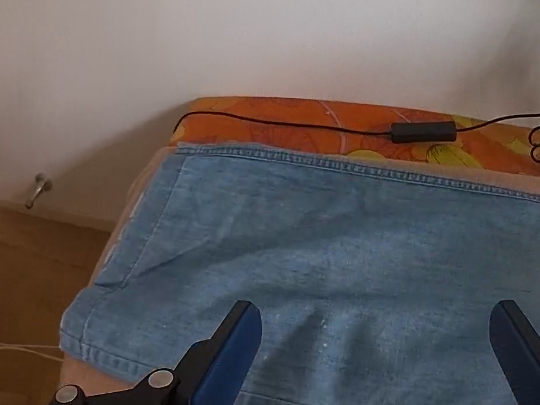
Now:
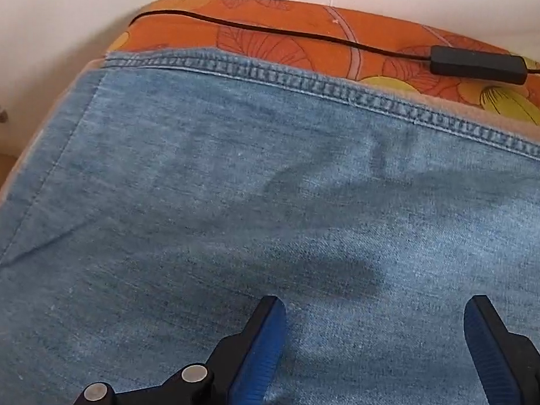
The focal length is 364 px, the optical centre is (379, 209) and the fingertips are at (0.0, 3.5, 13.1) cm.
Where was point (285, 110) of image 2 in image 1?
[304, 178]
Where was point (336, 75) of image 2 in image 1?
[332, 152]
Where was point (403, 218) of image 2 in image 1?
[375, 229]
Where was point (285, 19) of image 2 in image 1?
[294, 114]
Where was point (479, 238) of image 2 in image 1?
[419, 237]
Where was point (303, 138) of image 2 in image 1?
[317, 193]
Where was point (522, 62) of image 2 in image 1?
[453, 125]
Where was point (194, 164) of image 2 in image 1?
[255, 213]
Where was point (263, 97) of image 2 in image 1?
[290, 171]
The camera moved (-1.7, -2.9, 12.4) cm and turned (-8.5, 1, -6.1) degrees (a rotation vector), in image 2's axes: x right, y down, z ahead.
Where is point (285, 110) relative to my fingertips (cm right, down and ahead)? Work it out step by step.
Match in image 1: (304, 178)
Lens distortion: too large to triangulate
Depth: about 16.7 cm
Right of the camera: about -4.5 cm
Down from the camera: about -4.8 cm
Offset = (right, down, depth) - fingertips = (-4.5, -4.8, 16.7) - (0.0, 3.5, 13.1) = (-4.5, -8.3, 3.6) cm
Between the fingers? no
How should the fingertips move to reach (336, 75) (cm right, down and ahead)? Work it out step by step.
Match in image 1: (332, 152)
Lens distortion: too large to triangulate
Depth: about 20.3 cm
Right of the camera: about -2.6 cm
Down from the camera: about -7.9 cm
Offset = (right, down, depth) - fingertips = (-2.6, -7.9, 20.3) - (0.0, 3.5, 13.1) = (-2.6, -11.4, 7.2) cm
Between the fingers? no
